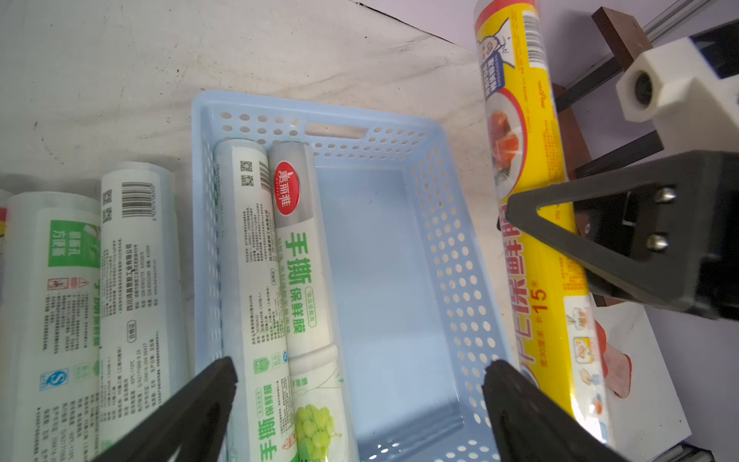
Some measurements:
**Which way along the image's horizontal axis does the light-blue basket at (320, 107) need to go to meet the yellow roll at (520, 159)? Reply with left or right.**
Right

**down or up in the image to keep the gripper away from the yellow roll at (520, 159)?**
Down

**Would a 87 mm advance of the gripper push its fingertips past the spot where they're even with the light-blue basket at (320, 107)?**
No

